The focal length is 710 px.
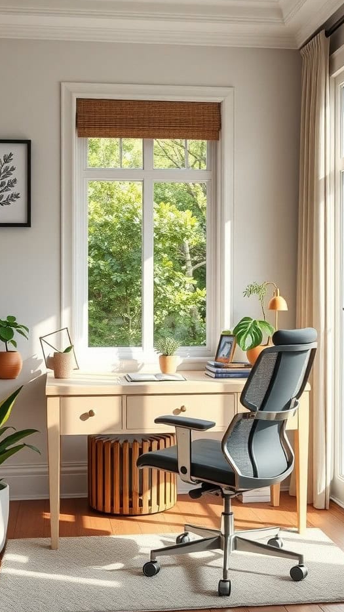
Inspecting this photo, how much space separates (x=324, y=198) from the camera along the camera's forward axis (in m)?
3.90

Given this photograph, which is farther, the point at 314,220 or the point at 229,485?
the point at 314,220

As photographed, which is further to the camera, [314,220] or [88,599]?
[314,220]

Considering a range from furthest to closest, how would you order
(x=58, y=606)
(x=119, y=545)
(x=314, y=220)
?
(x=314, y=220), (x=119, y=545), (x=58, y=606)

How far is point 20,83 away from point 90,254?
1.05 metres

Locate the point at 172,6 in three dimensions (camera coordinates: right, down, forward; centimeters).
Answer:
(0, -166, 394)

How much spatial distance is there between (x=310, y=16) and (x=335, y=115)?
21.7 inches

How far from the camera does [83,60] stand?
13.4 ft

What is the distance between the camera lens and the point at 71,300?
161 inches

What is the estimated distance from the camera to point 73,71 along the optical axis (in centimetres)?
409

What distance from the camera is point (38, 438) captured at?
13.4 ft

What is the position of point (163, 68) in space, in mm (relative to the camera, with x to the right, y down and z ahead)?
(-50, -1392, 4161)

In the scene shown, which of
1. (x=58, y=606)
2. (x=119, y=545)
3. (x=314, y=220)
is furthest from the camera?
(x=314, y=220)

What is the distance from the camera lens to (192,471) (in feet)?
9.31

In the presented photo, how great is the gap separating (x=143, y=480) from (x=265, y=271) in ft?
4.69

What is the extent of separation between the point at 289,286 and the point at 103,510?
1.70m

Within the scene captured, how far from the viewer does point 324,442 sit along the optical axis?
391cm

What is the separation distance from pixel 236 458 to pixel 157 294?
1698 mm

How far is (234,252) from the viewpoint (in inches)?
167

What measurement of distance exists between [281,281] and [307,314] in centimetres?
32

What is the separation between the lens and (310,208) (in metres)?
4.01

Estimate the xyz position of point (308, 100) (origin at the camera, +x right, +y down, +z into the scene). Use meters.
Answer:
(0.78, -1.18, 4.08)

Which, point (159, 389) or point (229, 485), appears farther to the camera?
point (159, 389)
